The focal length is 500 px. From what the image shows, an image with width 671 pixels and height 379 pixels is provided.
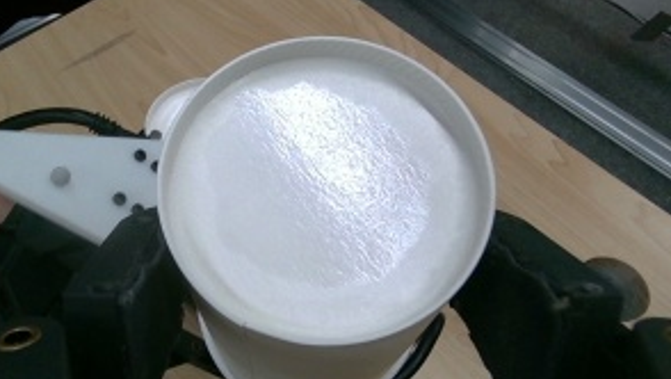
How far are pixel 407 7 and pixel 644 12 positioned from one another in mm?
689

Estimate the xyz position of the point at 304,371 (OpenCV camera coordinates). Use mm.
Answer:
(-5, 31, 83)

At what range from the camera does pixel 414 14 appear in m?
1.561

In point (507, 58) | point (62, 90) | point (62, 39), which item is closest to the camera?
point (62, 90)

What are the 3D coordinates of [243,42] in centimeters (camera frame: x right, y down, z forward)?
(-9.4, -14.9, 50.1)

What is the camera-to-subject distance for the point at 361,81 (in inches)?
3.74

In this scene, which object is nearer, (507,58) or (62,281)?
(62,281)

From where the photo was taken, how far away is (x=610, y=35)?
60.57 inches

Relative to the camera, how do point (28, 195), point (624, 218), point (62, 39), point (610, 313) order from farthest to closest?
point (62, 39)
point (624, 218)
point (28, 195)
point (610, 313)

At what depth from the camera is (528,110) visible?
1395 millimetres

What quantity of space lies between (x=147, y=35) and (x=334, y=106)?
0.477m

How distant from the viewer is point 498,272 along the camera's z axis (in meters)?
0.086

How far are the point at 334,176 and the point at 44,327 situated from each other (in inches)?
1.99

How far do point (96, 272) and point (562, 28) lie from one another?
1699mm

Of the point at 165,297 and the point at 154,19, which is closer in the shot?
the point at 165,297

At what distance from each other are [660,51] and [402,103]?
1714mm

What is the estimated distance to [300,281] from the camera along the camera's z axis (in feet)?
0.257

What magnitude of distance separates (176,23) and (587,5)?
1.471 m

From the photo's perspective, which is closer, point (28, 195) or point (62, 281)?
point (28, 195)

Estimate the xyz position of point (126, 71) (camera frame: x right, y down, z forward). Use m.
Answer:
(-0.207, -0.117, 0.476)

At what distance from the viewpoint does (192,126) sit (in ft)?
0.289

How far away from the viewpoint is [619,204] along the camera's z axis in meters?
0.420

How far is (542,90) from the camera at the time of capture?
1426 millimetres
